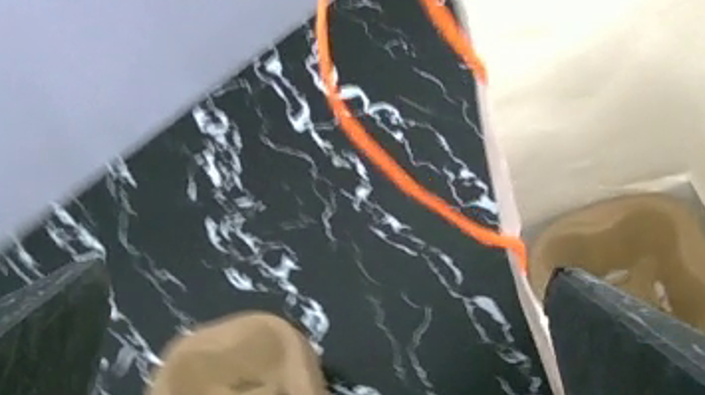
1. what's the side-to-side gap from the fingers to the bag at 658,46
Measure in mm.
Right by 138 millimetres
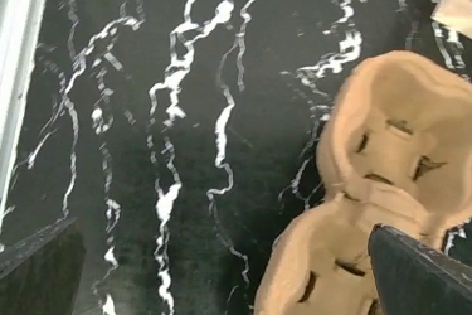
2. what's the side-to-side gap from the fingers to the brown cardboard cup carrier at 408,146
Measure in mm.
Right by 120 millimetres
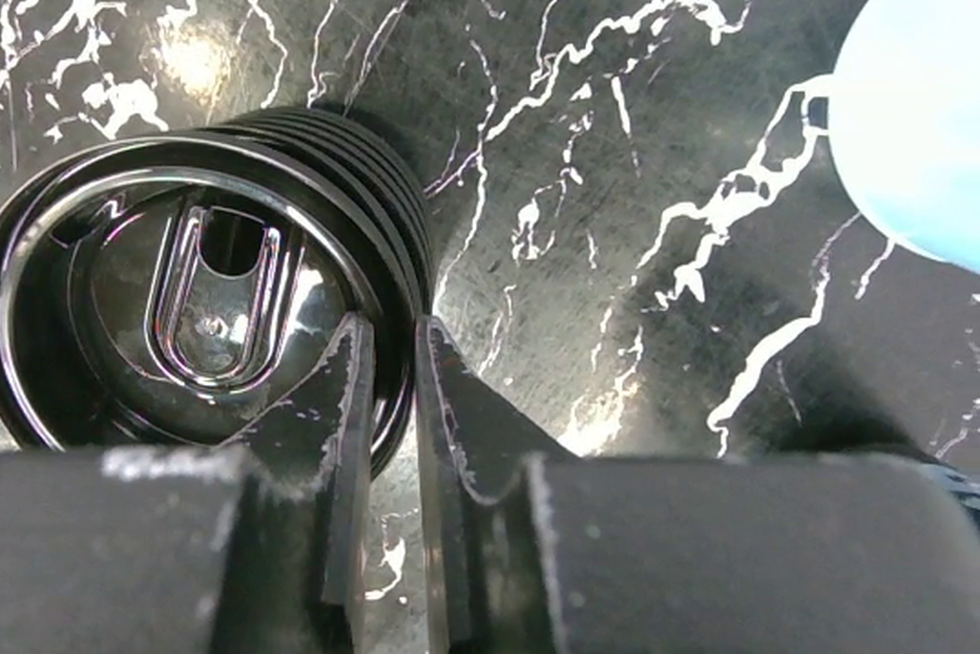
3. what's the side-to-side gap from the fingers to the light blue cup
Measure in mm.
Right by 134 millimetres
